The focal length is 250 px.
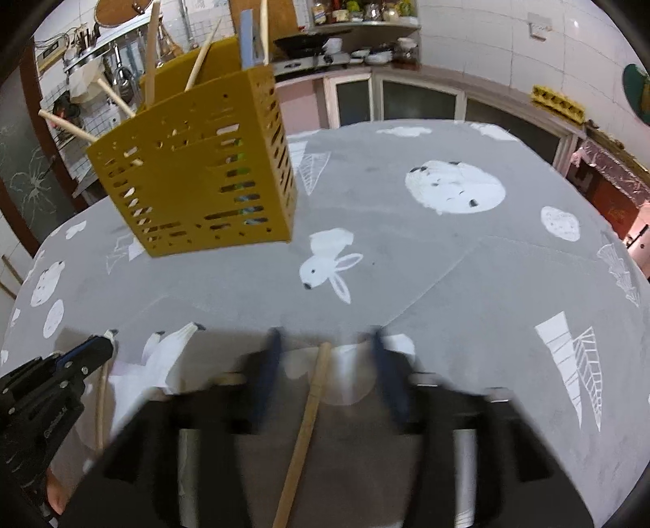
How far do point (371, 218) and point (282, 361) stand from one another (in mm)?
128

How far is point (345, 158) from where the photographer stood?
0.264 metres

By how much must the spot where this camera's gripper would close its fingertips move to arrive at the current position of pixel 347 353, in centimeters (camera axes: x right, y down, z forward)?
(1.1, 1.1, 0.3)

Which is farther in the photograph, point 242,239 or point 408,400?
point 242,239

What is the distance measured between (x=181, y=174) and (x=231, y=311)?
103 millimetres

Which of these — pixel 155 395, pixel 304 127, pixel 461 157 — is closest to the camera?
pixel 155 395

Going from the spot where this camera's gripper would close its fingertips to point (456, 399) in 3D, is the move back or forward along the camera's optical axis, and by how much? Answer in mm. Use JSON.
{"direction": "back", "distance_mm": 63}

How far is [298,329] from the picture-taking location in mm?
145

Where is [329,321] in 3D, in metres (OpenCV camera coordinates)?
(0.002, 0.032, 0.146)

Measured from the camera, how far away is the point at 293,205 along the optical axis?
0.211 meters

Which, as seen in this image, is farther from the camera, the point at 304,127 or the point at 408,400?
the point at 304,127

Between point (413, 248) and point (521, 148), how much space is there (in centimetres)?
33.2

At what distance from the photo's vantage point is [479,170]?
23.5cm

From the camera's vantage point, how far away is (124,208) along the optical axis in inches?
6.34

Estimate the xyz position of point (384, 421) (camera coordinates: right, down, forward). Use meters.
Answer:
(0.029, 0.077, 0.105)

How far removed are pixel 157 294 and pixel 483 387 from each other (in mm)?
241

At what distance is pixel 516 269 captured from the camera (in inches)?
5.88

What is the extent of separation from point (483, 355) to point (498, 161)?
0.266 m

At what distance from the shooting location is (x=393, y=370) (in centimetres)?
8.8

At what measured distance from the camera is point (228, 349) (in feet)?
0.457

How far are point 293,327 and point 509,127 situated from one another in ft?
3.826

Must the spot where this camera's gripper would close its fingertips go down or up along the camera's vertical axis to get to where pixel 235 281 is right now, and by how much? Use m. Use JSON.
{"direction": "up", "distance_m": 0.026}

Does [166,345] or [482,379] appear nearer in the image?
[482,379]

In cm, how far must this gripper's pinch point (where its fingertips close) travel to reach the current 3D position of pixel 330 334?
1.2

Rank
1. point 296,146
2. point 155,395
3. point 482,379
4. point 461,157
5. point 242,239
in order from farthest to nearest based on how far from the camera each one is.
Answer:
1. point 296,146
2. point 461,157
3. point 242,239
4. point 482,379
5. point 155,395

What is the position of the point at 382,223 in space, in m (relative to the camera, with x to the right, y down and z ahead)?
(0.044, -0.034, 0.193)

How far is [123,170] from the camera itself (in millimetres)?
135
